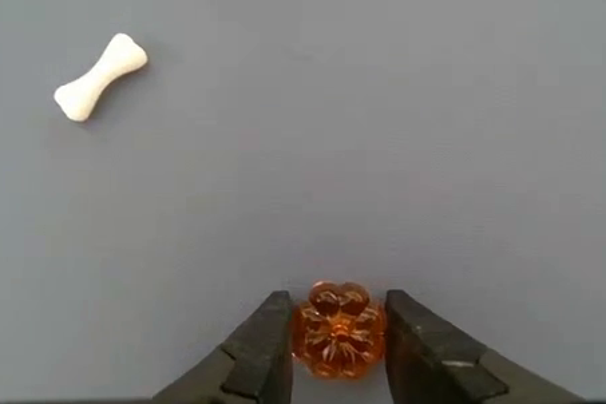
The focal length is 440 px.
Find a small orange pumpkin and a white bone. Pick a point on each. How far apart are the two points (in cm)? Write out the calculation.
Small orange pumpkin: at (340, 329), depth ≈ 9.4 cm
White bone: at (101, 76), depth ≈ 10.0 cm
Difference in the image plane ≈ 7.9 cm
Depth difference = 10.0 − 9.4 = 0.6 cm
Distance = √(difference in the image plane² + depth difference²) = √(7.9² + 0.6²) = 7.9 cm
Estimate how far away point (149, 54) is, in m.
0.102
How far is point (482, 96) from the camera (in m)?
0.101
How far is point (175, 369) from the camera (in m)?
0.100
